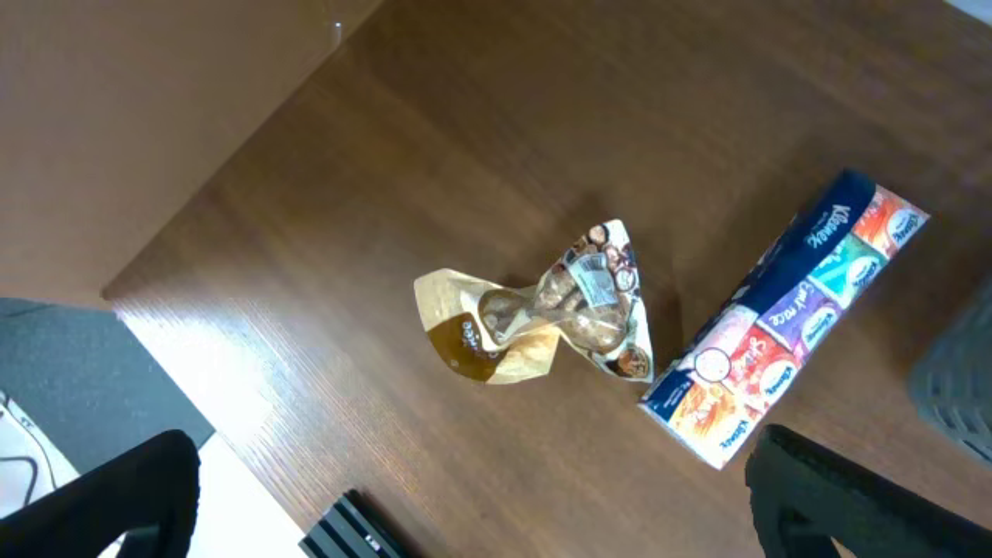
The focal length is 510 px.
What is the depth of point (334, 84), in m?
0.573
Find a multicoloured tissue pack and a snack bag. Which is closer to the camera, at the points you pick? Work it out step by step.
Multicoloured tissue pack: at (729, 378), depth: about 39.7 cm
Snack bag: at (493, 326), depth: about 44.2 cm
Compare the depths: 39.7 < 44.2
Answer: multicoloured tissue pack
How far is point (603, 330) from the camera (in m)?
0.432
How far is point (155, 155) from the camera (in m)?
0.495
